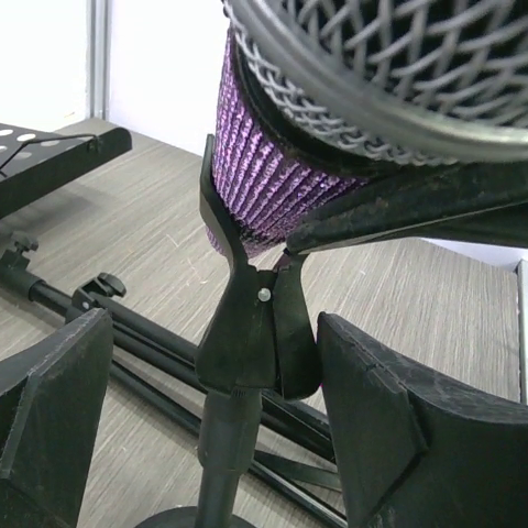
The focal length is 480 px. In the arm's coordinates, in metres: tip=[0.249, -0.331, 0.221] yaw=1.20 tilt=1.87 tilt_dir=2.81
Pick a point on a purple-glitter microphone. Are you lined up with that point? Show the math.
Purple-glitter microphone: at (372, 88)
Where the gripper would land, going straight down: (214, 323)
Offset right in the image ≈ 0.007 m
Offset up in the image ≈ -0.065 m (as if seen from straight overhead; perspective puts the point's pixel above the landing spot)
Image right, in the arm's axes = (cos(yaw), sin(yaw)) = (cos(1.20), sin(1.20)) = (0.362, 0.932)
Image up, in the arm's axes = (-sin(yaw), cos(yaw)) = (-0.932, 0.362)
Move = offset right × image right + offset up × image up = 0.007 × (0.362, 0.932) + (-0.065) × (-0.932, 0.362) = (0.063, -0.017) m
New position = tip + move = (0.249, -0.331) + (0.063, -0.017) = (0.312, -0.348) m
Length of the move = √(0.063² + (-0.017)²) = 0.065 m
Lined up (within 0.02 m)? 0.065 ≥ 0.02, so no
